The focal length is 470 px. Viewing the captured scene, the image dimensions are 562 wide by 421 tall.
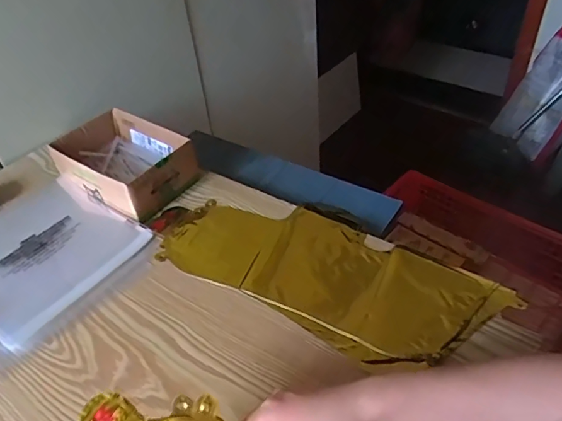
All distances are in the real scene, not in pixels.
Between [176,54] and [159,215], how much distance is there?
0.524 m

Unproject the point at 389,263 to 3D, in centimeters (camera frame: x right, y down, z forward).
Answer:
(12.9, 6.3, 56.3)

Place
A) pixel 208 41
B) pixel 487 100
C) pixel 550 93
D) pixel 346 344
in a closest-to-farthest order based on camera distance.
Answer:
pixel 346 344 < pixel 208 41 < pixel 550 93 < pixel 487 100

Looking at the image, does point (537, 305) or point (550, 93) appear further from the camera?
point (550, 93)

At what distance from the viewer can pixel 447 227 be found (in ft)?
3.701

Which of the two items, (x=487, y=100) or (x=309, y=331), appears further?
(x=487, y=100)

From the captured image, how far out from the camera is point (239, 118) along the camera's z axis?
5.156ft

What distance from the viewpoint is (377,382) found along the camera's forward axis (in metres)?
0.377

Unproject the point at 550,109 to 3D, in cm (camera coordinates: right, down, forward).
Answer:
(117.3, -43.9, 204.3)

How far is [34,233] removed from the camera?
2.102 ft

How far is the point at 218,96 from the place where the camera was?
154.7 centimetres

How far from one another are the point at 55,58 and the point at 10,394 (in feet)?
2.283

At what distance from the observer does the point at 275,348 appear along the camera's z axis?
0.494 metres

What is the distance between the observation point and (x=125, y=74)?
1.024m

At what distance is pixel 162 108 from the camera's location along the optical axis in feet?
3.604

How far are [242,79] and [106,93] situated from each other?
2.031 ft

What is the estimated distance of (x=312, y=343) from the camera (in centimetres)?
49.4

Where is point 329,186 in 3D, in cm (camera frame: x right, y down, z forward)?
(7.6, -3.8, 74.3)

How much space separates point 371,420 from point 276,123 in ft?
4.261

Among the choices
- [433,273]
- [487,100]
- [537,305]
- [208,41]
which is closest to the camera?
[433,273]

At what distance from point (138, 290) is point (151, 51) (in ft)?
2.119

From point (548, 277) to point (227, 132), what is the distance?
40.26 inches

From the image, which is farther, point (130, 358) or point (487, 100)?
point (487, 100)
